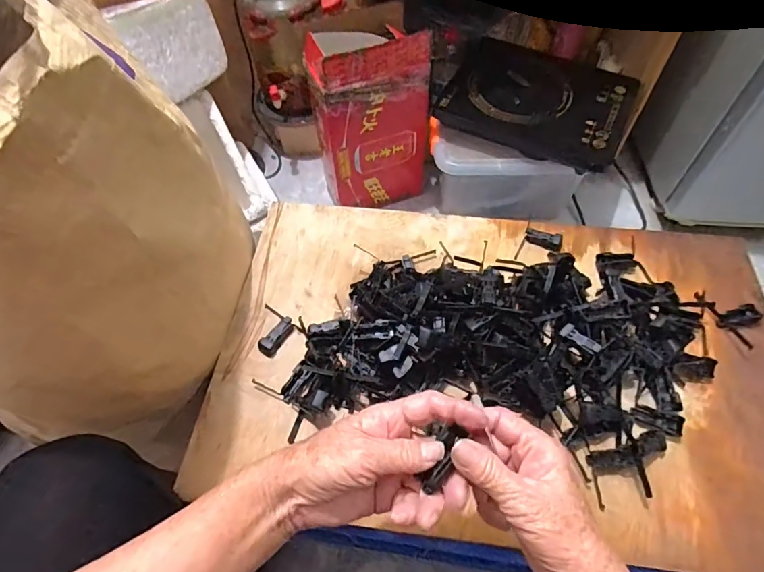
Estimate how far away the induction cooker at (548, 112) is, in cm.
92.3
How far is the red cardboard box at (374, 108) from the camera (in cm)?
92.9
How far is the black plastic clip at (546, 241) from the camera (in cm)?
59.6
